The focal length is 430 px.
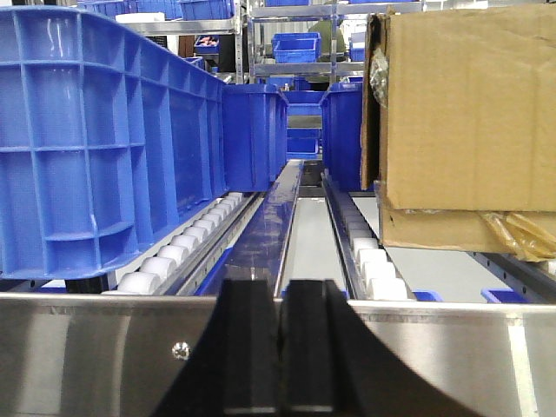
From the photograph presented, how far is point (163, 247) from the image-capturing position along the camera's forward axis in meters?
0.38

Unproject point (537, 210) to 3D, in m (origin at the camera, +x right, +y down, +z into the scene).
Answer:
(0.202, 0.012, 0.337)

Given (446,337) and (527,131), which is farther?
(527,131)

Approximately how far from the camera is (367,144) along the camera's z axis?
375 mm

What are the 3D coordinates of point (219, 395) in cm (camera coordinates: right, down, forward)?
(-1.0, 3.3, 7.2)

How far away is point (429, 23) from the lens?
33.5 centimetres

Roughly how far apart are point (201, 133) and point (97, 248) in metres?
0.28

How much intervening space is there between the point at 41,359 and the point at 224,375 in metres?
0.16

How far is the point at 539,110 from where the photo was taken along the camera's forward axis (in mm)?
328

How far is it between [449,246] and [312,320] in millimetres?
303

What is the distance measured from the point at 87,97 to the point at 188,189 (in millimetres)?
218

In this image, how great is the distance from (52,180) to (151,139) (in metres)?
0.10

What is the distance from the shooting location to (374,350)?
3.22 inches

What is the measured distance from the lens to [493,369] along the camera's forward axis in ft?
0.59

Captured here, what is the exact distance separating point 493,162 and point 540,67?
7.8 cm

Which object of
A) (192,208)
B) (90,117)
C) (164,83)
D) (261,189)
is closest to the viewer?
(90,117)

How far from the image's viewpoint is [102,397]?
183mm

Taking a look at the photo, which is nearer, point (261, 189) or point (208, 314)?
point (208, 314)

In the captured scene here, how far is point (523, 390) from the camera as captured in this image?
0.581 ft

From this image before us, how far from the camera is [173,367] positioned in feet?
0.72

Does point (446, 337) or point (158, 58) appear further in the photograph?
point (158, 58)

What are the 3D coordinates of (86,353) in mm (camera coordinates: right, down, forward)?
(-84, 69, 190)

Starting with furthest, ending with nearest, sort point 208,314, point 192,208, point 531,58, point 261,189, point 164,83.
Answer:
point 261,189, point 192,208, point 164,83, point 531,58, point 208,314
